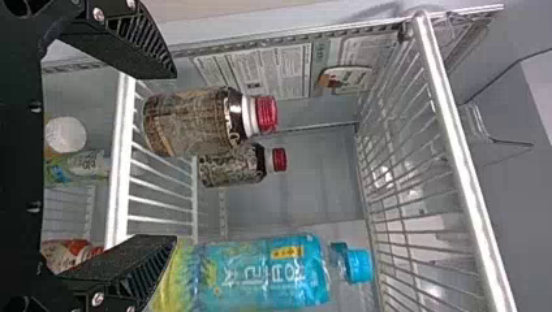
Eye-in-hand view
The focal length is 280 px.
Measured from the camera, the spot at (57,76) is 331 mm away.
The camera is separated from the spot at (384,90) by 390 mm.
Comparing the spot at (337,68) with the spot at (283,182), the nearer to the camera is the spot at (337,68).
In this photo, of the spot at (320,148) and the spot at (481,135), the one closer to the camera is the spot at (481,135).
